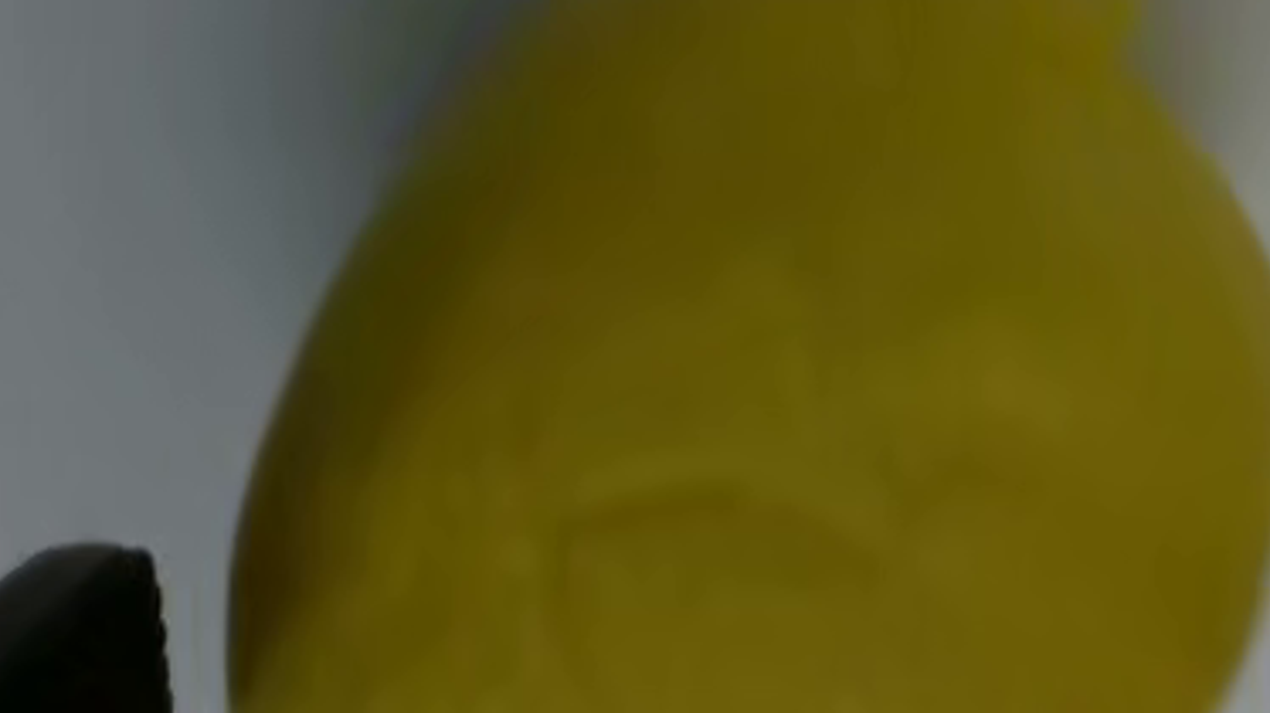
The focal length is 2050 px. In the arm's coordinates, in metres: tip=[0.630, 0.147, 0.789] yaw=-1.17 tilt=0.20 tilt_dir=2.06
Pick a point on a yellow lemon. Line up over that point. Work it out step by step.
Yellow lemon: at (769, 409)
Spot straight below the gripper: (842, 613)
Gap right in the image: about -0.005 m
Gap up in the image: about 0.012 m
Image right, in the arm's axes = (cos(yaw), sin(yaw)) = (cos(-1.17), sin(-1.17)) = (0.390, -0.921)
Image up, in the arm's axes = (-sin(yaw), cos(yaw)) = (0.921, 0.390)
Move = gap right * image right + gap up * image up = -0.005 * (0.390, -0.921) + 0.012 * (0.921, 0.390) = (0.009, 0.009) m
New position = tip + move = (0.630, 0.147) + (0.009, 0.009) = (0.639, 0.156) m
Distance to move = sqrt(0.009^2 + 0.009^2) = 0.013 m
Lined up before moving (within 0.02 m)? 0.013 < 0.02, so yes
